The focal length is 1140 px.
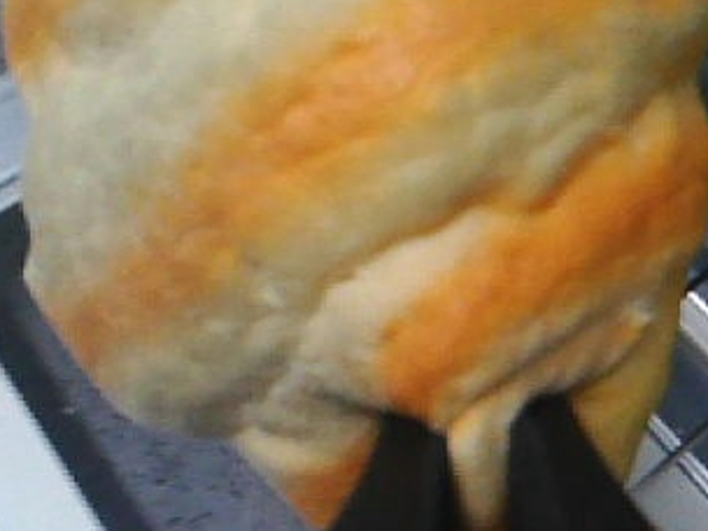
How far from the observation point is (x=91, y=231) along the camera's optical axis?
118mm

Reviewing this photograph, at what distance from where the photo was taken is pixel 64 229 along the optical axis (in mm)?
120

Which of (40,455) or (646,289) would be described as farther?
(40,455)

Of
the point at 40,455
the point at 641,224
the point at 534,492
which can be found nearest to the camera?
the point at 534,492

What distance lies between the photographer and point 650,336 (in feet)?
0.41

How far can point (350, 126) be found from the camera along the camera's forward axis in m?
0.10

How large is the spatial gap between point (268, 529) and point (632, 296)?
18.2 centimetres

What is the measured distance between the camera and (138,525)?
0.26m

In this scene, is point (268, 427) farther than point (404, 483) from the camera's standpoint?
Yes

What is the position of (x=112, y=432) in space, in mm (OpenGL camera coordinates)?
(-55, -38, -276)

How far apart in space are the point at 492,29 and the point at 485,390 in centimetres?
3.4

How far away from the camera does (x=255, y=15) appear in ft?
0.35

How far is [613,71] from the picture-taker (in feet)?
0.36

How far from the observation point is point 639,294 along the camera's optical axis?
120mm

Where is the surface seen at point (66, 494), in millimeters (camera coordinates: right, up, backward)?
(-60, -48, -257)

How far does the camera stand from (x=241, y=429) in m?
0.12

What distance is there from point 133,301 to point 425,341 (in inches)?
1.21

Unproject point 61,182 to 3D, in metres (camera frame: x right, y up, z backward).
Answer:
(-0.029, 0.008, -0.119)

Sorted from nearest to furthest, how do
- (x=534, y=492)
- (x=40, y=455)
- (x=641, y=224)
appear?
(x=534, y=492) → (x=641, y=224) → (x=40, y=455)

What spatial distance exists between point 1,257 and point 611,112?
0.685 feet

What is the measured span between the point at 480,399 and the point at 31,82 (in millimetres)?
57

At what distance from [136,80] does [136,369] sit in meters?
0.03
